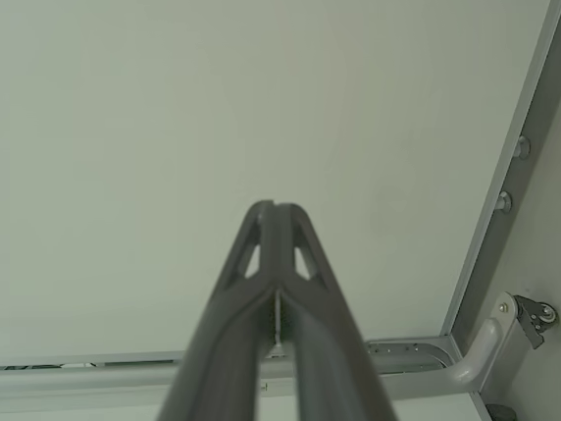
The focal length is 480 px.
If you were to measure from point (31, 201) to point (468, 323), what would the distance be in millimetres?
799

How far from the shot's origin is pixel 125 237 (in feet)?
2.329

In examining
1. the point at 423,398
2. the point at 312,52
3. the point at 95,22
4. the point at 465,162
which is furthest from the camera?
the point at 423,398

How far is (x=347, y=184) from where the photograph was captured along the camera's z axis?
0.721m

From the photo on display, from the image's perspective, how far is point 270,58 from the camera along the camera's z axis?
595mm

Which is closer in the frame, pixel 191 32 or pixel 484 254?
pixel 191 32

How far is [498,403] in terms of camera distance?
0.898 m

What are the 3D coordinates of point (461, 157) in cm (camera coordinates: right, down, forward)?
(26.6, -7.8, 71.5)

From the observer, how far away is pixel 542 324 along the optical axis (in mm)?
716

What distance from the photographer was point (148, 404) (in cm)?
77.9

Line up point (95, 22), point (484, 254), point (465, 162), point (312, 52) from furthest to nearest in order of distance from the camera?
point (484, 254)
point (465, 162)
point (312, 52)
point (95, 22)

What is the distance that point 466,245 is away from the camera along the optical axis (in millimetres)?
821

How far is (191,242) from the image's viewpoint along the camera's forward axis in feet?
2.421

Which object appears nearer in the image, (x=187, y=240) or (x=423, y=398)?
(x=187, y=240)

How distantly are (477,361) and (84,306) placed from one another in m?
0.631

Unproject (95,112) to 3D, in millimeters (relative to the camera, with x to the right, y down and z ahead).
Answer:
(-233, -123, 591)

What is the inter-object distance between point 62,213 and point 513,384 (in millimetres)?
785

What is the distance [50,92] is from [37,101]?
0.020 meters

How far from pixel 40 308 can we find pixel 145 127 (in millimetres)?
367

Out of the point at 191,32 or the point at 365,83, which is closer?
the point at 191,32

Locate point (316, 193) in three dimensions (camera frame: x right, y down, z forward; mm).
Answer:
(54, -25, 724)

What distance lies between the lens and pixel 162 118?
24.15 inches

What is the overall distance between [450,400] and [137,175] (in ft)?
2.018
